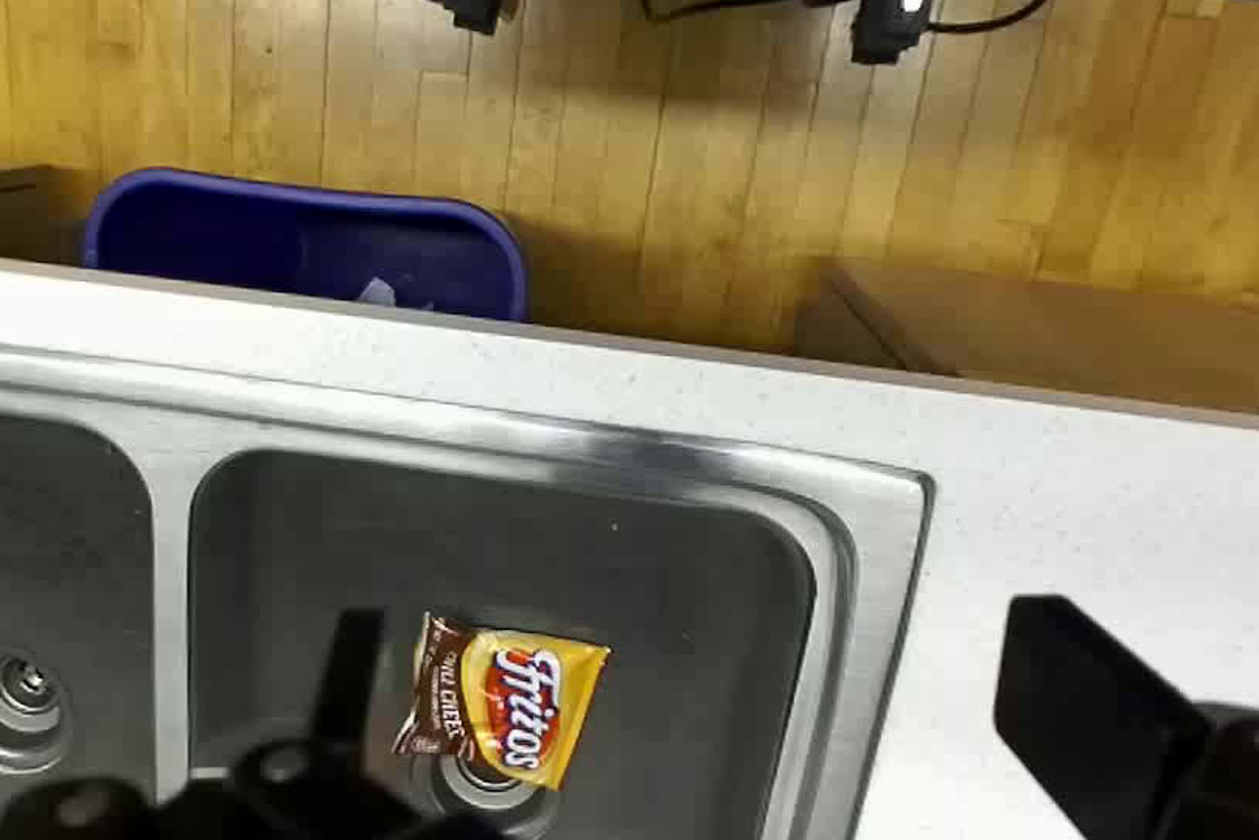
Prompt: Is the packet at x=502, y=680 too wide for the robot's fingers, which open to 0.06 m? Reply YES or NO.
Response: YES.

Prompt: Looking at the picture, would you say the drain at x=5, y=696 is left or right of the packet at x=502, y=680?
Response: Left.

